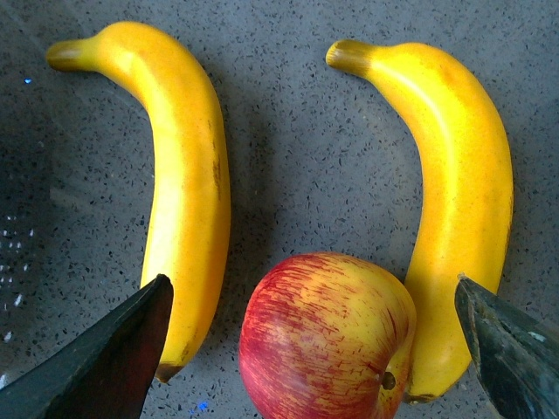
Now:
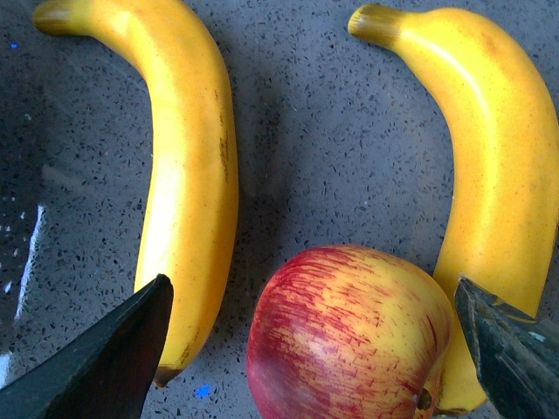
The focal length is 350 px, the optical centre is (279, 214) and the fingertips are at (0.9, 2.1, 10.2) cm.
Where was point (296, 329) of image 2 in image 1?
[278, 323]
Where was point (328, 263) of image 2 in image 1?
[306, 267]
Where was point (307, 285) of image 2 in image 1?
[288, 286]
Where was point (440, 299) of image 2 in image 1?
[401, 296]
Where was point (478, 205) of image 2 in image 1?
[440, 215]
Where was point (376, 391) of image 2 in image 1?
[343, 371]
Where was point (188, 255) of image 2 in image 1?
[186, 264]
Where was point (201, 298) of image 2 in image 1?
[198, 301]
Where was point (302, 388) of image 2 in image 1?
[284, 372]
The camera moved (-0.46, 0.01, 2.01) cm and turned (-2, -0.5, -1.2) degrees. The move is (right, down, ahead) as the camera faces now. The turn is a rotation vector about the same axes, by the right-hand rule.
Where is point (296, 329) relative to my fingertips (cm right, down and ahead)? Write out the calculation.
In image 1: (278, 323)
Lens distortion: small
With the camera's turn undone = (278, 323) rotated by (2, 0.5, 1.2) degrees = (279, 310)
Shift in y = 310 - 329 = -19 px
Pixels from centre = 310 - 214 = 96 px
Depth = (focal length * move down - pixels from centre * move ahead) / shift = (350 * 0.01 - 96 * 2.01) / (-19) = (3.5 - 192.96) / (-19) = -189.46 / (-19) = 10.0 cm
Right of the camera = (x - centre x) * depth / focal length = (296 - 279) * 10.0 / 350 = 0.5 cm
Down from the camera = (y - centre y) * depth / focal length = (329 - 214) * 10.0 / 350 = 3.3 cm
From the fingertips = (right, down, depth) - fingertips = (0.5, 3.3, 10.0) - (0.9, 2.1, 10.2) = (-0.4, 1.2, -0.2) cm
Between the fingers? yes
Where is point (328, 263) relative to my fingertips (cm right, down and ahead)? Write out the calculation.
In image 1: (306, 267)
Lens distortion: small
With the camera's turn undone = (306, 267) rotated by (2, 0.5, 1.2) degrees = (308, 255)
Shift in x = 308 - 328 = -20 px
Pixels from centre = 308 - 279 = 29 px
Depth = (focal length * move right - pixels from centre * move ahead) / shift = (350 * (-0.46) - 29 * 2.01) / (-20) = (-161 - 58.29) / (-20) = -219.29 / (-20) = 11.0 cm
Right of the camera = (x - centre x) * depth / focal length = (328 - 279) * 11.0 / 350 = 1.5 cm
Down from the camera = (y - centre y) * depth / focal length = (263 - 214) * 11.0 / 350 = 1.5 cm
From the fingertips = (right, down, depth) - fingertips = (1.5, 1.5, 11.0) - (0.9, 2.1, 10.2) = (0.6, -0.6, 0.8) cm
Between the fingers? maybe
